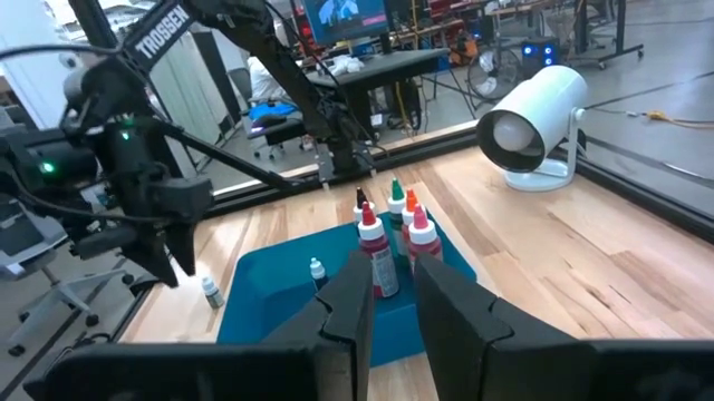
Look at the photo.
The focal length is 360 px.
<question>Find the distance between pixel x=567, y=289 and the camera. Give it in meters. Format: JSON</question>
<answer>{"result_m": 0.382}</answer>
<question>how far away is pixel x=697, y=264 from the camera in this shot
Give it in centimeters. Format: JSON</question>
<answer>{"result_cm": 36.8}</answer>
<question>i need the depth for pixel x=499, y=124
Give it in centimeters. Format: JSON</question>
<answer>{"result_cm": 54.2}</answer>
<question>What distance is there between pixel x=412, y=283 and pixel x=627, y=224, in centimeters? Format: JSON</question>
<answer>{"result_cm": 27.9}</answer>
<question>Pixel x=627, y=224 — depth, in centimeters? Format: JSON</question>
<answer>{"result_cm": 44.7}</answer>
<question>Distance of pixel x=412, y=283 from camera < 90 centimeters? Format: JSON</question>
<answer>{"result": true}</answer>
